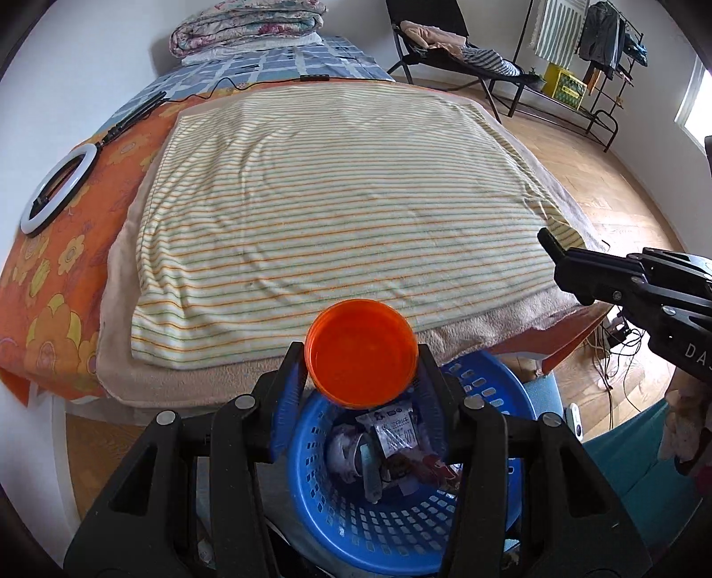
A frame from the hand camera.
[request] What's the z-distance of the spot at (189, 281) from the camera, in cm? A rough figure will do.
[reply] 20 centimeters
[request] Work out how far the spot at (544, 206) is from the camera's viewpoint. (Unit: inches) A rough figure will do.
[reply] 12 inches
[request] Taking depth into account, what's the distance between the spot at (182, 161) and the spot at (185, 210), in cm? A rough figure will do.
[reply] 11 centimeters
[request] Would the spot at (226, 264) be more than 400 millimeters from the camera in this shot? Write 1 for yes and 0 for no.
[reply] 0
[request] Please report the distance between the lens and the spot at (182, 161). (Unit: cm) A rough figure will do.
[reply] 29 centimeters
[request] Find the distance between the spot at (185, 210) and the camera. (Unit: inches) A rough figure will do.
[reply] 9 inches
